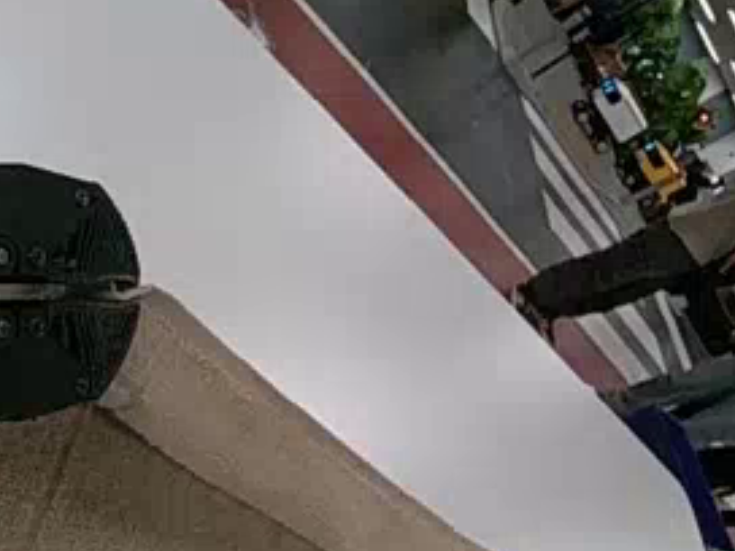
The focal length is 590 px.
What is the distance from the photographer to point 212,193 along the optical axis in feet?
1.240

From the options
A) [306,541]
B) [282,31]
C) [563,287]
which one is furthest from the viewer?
[563,287]

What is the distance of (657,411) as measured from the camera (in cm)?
227.9

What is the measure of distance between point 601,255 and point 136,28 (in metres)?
2.860

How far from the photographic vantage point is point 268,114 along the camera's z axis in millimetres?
474

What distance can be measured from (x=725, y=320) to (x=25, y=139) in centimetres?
886.0

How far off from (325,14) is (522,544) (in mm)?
3013

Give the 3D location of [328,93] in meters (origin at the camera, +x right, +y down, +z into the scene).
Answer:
(-0.177, -0.808, 2.609)

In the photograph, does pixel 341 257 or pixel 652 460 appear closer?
pixel 341 257

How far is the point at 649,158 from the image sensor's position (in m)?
7.802

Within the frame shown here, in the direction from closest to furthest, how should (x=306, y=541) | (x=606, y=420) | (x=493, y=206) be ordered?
(x=306, y=541)
(x=606, y=420)
(x=493, y=206)

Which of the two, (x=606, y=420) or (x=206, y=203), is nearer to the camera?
(x=206, y=203)

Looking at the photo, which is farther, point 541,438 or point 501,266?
point 501,266

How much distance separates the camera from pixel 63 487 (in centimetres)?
21.8

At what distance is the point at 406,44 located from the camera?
3925 mm

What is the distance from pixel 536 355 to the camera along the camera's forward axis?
703 millimetres

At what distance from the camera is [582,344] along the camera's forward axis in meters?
4.120

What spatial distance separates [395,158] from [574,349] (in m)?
1.914

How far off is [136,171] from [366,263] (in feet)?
0.689

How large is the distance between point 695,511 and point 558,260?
2506 mm

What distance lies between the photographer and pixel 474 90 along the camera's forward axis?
4.843m

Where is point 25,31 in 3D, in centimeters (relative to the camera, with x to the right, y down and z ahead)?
(-18.9, -13.5, 31.4)

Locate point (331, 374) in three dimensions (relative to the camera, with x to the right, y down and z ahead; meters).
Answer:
(-0.025, 0.066, 0.390)
